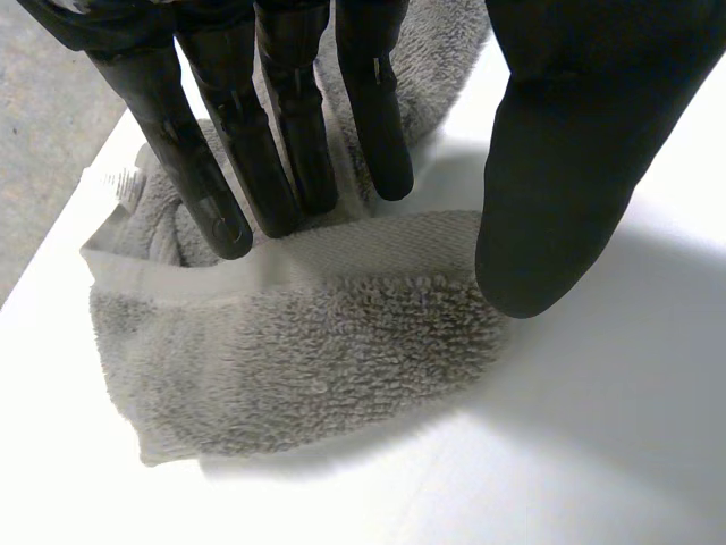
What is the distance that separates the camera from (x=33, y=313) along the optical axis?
511 mm

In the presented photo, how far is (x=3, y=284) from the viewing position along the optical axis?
0.68 m

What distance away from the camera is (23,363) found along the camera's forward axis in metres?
0.45

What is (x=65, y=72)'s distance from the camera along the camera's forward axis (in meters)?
0.64

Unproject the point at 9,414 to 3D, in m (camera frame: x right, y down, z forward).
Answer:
(-0.323, 0.127, 0.403)

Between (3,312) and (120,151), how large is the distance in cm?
27.5

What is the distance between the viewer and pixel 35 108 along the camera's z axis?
63.7 cm

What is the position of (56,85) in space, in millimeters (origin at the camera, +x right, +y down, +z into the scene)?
(-449, -278, 643)

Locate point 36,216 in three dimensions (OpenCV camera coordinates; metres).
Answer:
(-0.501, -0.092, 0.675)

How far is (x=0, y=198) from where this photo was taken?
64.4cm

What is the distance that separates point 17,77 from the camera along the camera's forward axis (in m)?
0.62

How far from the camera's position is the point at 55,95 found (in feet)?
2.12

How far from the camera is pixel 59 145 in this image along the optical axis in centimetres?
66.7
